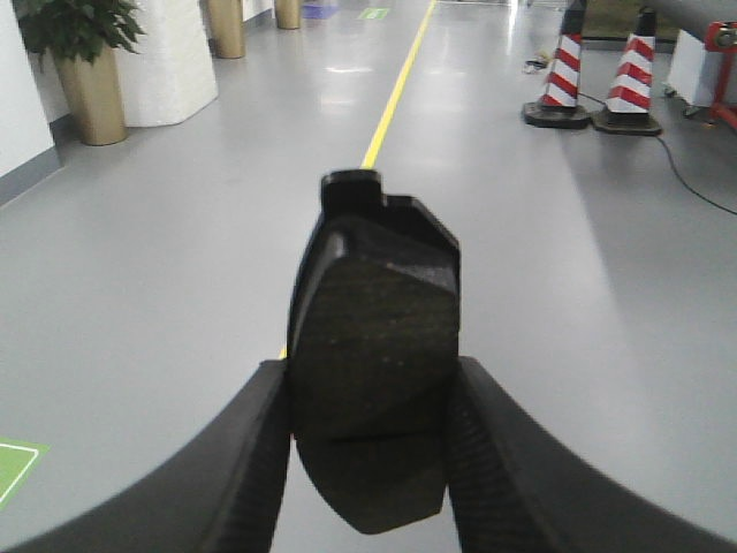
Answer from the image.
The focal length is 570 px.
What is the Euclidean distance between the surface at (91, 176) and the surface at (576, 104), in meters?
About 2.71 m
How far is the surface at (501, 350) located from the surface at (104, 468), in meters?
About 1.10 m
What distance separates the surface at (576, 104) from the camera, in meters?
About 3.40 m
